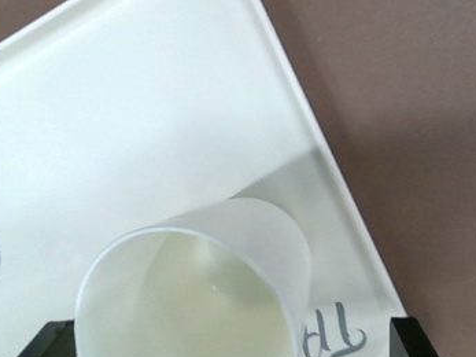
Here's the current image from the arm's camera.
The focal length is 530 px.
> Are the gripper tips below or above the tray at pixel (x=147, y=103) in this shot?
below
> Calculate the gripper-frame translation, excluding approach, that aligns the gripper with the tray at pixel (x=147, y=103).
45 millimeters to the left; 64 millimeters up
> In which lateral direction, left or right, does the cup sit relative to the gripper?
left
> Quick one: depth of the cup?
~232 millimeters
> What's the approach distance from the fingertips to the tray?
~93 millimeters
